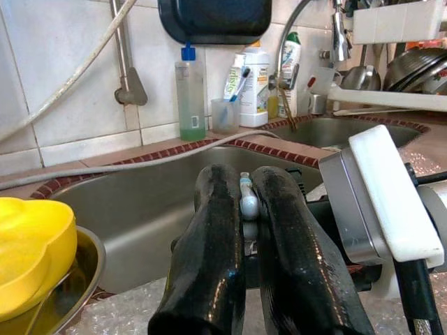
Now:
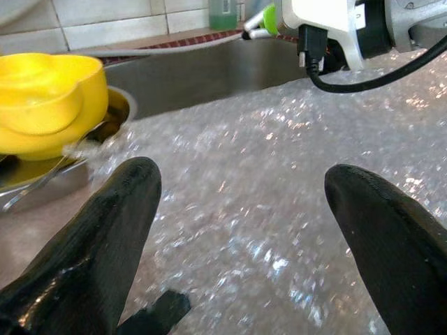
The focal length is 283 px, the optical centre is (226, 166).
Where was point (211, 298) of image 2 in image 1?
out of view
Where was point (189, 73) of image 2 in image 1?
[161, 182]
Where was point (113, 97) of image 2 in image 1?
[81, 237]
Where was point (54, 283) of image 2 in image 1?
on the gripper
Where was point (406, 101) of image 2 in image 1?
hidden
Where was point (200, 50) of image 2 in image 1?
[172, 162]
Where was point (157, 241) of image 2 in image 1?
out of view
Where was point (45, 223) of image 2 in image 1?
out of view
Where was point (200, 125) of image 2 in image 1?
hidden
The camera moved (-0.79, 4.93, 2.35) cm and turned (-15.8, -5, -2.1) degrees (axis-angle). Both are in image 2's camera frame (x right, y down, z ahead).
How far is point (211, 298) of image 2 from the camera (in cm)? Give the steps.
Same point in image 1: out of view, so can't triangulate
Estimated depth ≈ 11.1 cm
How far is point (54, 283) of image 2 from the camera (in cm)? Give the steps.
Same point in image 1: it moves with the camera, so can't triangulate
Estimated depth ≈ 5.3 cm
